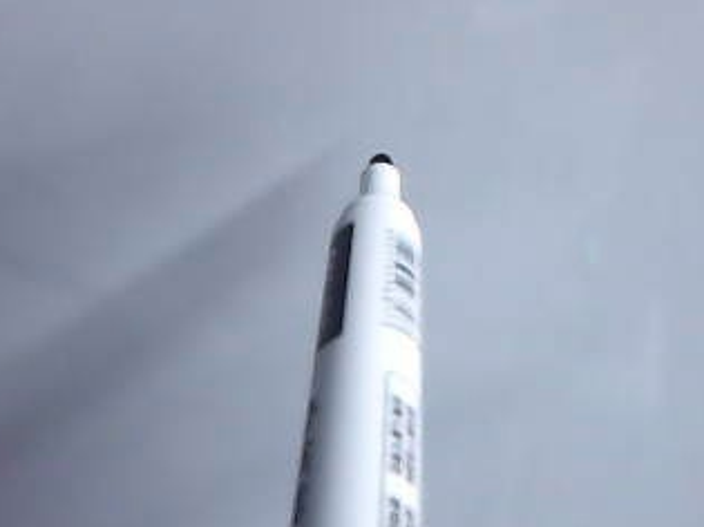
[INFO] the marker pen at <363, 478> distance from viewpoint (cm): 10.7
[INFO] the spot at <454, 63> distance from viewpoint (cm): 23.3
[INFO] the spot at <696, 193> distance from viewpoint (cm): 23.2
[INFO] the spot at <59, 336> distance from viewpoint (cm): 29.1
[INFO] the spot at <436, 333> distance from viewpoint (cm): 26.3
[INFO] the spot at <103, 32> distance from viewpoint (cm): 25.0
